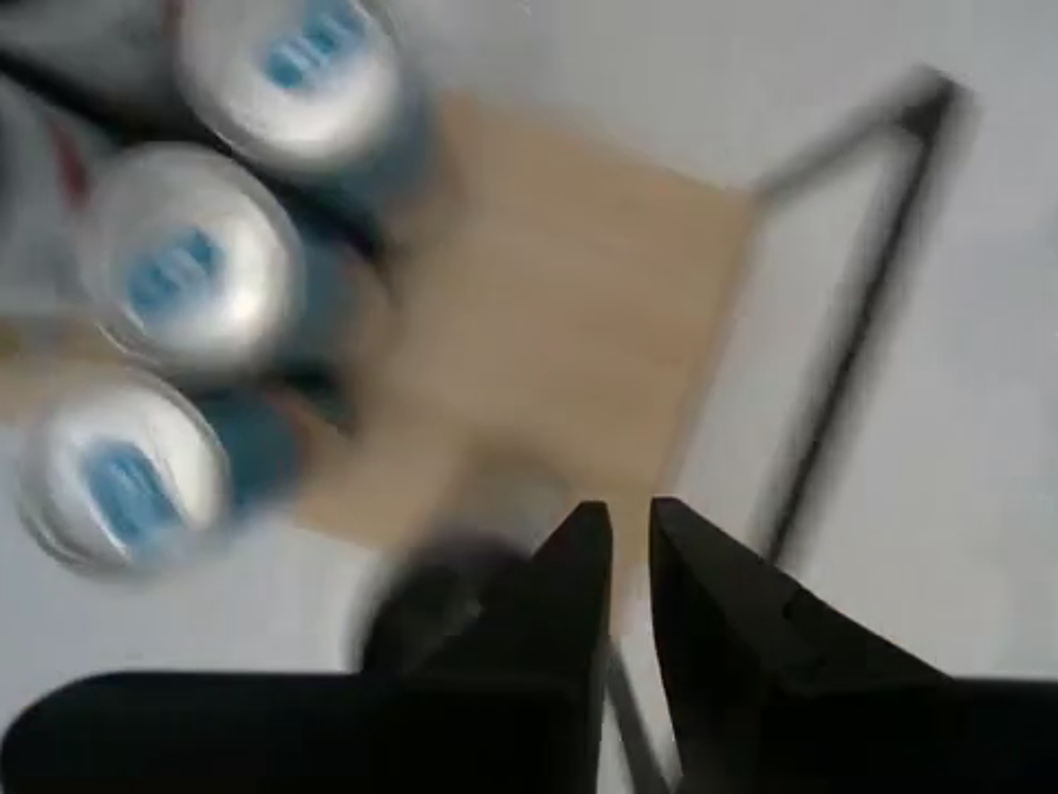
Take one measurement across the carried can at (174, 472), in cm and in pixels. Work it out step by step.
True span ≈ 4.3 cm
Opposite edges: (166, 567), (181, 391)
Apparent span = √((181 − 166)² + (567 − 391)²) = 177 px
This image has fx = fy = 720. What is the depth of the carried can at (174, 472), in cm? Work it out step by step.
Distance from the camera = focal length × true span / apparent span = 720 × 4.3 / 177 = 17.5 cm
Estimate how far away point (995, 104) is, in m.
0.349
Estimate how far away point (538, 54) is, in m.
0.341
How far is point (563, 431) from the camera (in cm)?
30.6
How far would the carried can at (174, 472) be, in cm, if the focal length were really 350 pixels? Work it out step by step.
Distance from the camera = focal length × true span / apparent span = 350 × 4.3 / 177 = 8.5 cm
